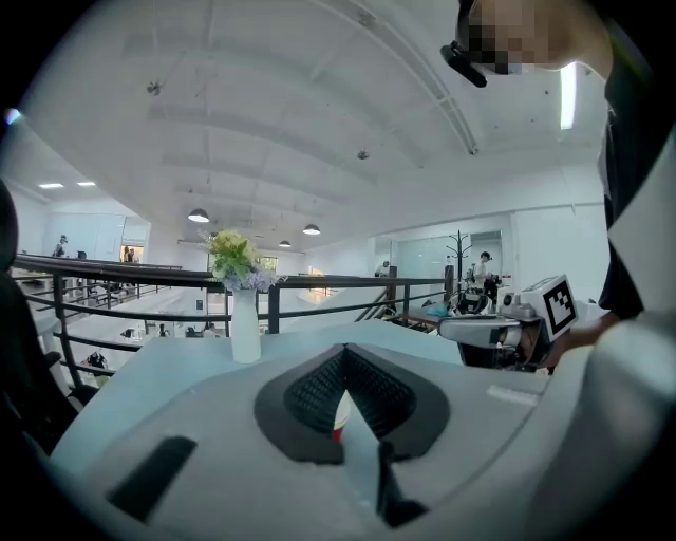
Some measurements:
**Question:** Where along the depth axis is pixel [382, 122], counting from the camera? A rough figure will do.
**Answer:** 217 cm

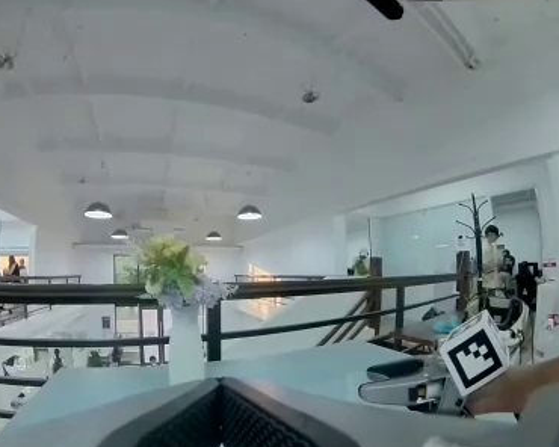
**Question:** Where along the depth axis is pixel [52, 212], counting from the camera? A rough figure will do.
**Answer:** 381 cm

